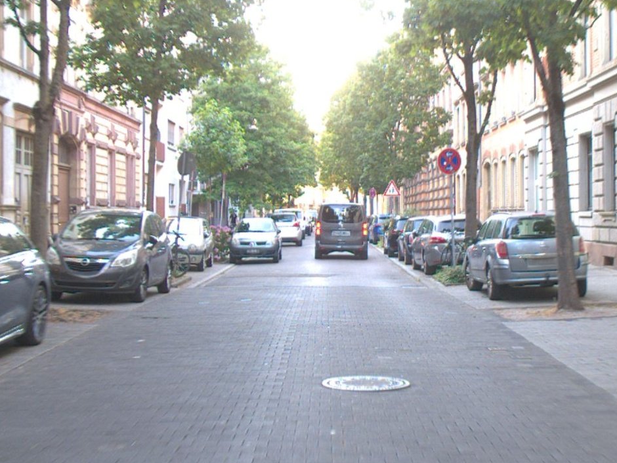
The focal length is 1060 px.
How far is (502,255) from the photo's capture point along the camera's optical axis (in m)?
17.7

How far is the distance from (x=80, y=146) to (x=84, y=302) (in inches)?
639

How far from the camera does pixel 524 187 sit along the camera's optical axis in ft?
128

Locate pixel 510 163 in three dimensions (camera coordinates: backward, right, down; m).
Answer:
(-40.80, 7.87, -2.53)

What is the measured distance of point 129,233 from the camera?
795 inches

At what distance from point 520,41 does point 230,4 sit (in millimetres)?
9620

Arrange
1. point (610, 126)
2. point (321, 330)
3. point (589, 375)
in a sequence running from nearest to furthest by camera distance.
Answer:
point (589, 375)
point (321, 330)
point (610, 126)

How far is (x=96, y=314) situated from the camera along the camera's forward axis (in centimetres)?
1607

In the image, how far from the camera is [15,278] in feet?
37.4

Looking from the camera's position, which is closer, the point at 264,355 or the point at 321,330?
the point at 264,355

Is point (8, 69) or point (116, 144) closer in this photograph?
point (8, 69)

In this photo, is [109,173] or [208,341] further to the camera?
[109,173]

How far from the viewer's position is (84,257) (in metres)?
18.0

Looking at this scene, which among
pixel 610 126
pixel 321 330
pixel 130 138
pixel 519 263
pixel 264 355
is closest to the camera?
pixel 264 355

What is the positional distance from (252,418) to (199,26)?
17154mm

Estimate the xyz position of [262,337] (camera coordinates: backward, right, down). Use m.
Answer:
(-12.28, -0.52, 1.16)

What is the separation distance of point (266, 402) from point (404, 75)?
41.1 metres

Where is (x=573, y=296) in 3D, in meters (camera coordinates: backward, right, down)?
(-15.55, 3.91, 0.92)

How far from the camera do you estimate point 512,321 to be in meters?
14.4

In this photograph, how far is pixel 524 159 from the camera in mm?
38818

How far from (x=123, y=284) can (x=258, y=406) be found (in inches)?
408

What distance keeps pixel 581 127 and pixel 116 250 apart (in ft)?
51.0

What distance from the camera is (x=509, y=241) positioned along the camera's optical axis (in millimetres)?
17857
